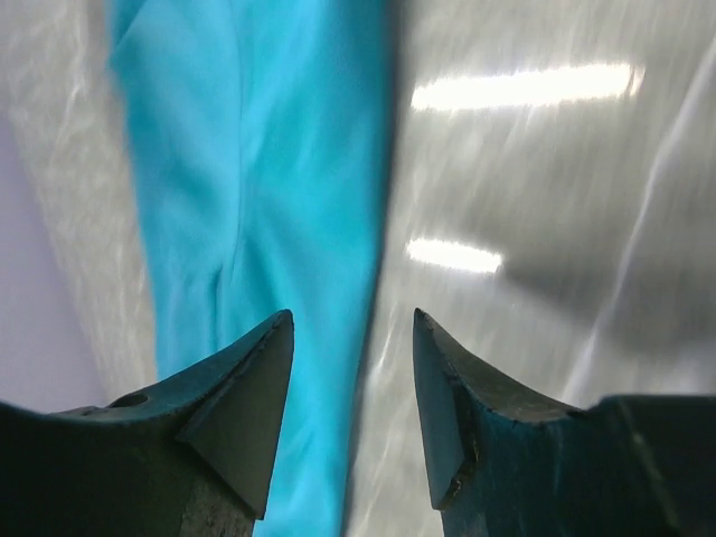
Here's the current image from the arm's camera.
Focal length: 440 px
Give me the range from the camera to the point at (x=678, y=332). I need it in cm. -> Relative to the camera, the point at (x=678, y=332) sits at a depth of 12.3 centimeters.
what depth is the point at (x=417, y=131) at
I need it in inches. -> From the viewpoint of this photo, the point at (x=417, y=131) is 6.3 inches away.
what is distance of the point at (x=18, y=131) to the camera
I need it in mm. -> In camera coordinates, the point at (x=18, y=131) has a depth of 537 millimeters.
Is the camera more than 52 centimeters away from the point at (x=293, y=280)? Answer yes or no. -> No.
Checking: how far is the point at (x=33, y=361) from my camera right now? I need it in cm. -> Relative to the camera, the point at (x=33, y=361) sits at a depth of 66.5 centimeters.
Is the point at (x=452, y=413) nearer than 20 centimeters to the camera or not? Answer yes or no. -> Yes.
